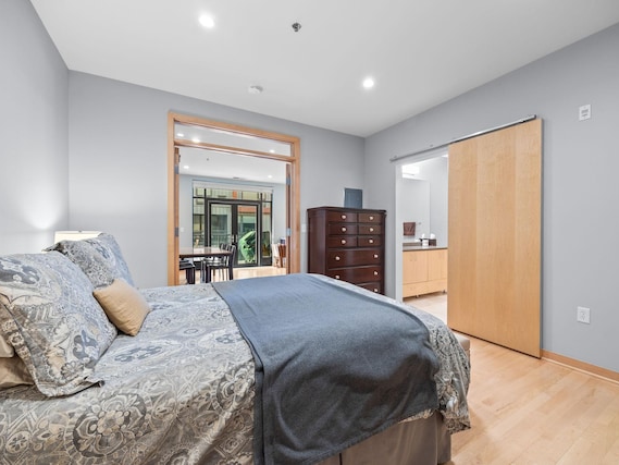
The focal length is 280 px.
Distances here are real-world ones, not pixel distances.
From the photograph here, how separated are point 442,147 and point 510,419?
2774 mm

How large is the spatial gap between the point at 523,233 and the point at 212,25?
315 cm

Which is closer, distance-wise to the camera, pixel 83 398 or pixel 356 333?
pixel 83 398

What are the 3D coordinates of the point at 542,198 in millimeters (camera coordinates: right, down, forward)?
(2069, -299, 2434)

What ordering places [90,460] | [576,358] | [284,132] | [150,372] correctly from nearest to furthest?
[90,460], [150,372], [576,358], [284,132]

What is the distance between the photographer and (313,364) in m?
1.05

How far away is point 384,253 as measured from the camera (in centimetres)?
424

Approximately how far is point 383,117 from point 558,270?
8.69 ft

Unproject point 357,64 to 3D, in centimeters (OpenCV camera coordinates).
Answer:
(45, -156, 262)

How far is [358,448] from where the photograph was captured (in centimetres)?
114

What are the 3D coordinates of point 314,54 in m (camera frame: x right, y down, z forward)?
(0.05, -1.56, 2.50)

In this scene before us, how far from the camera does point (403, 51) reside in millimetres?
2408

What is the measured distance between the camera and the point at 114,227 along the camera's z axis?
302 centimetres

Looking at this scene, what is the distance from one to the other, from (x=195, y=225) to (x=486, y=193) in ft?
23.2

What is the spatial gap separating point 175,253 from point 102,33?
2.08 m

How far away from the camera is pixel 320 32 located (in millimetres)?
2199

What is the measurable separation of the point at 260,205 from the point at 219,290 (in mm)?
6825

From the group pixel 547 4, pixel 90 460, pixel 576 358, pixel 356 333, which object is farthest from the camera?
pixel 576 358

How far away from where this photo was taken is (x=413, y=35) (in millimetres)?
2198

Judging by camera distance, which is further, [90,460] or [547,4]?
[547,4]

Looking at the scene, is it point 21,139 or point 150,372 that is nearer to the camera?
point 150,372

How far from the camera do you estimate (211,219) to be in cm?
808

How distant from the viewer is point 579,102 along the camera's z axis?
7.29 ft
